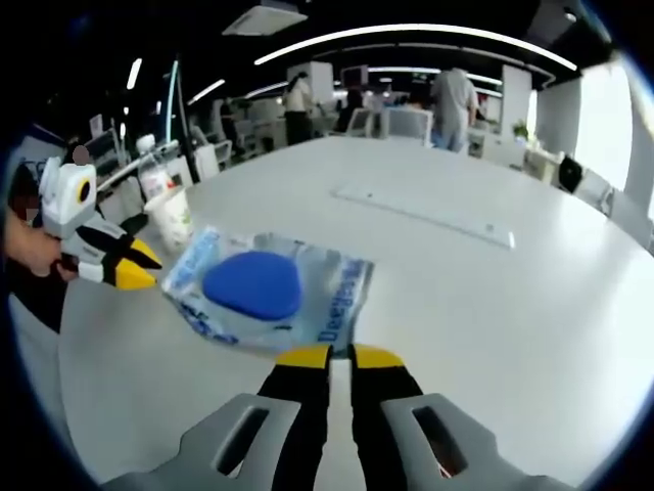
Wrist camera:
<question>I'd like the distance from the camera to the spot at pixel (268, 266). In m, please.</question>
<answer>0.202 m</answer>
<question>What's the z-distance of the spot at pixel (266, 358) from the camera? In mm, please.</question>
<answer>139 mm</answer>
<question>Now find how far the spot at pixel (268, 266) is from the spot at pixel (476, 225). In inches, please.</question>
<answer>11.0 in</answer>
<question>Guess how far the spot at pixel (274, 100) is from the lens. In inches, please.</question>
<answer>155.1 in</answer>
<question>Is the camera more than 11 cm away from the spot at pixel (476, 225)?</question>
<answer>yes</answer>
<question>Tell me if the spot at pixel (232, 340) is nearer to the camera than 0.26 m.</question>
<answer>yes</answer>
